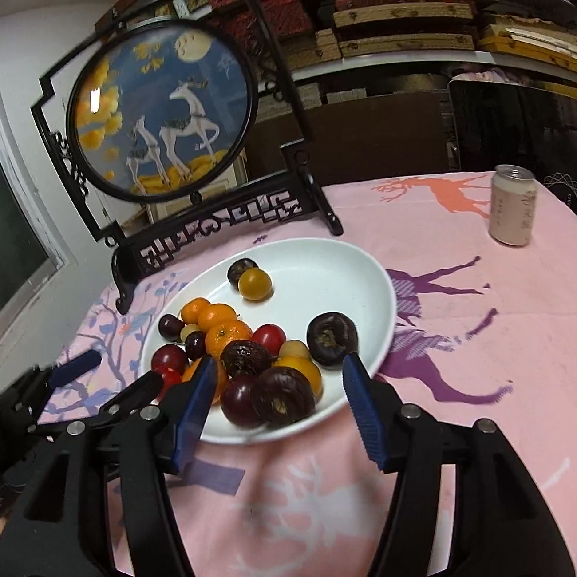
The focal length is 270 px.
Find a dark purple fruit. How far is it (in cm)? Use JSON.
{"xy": [331, 335], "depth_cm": 20.3}
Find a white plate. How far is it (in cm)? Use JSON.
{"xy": [316, 275], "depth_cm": 30.9}
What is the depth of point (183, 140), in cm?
34.2
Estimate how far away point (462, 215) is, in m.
0.320
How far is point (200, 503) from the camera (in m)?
0.154
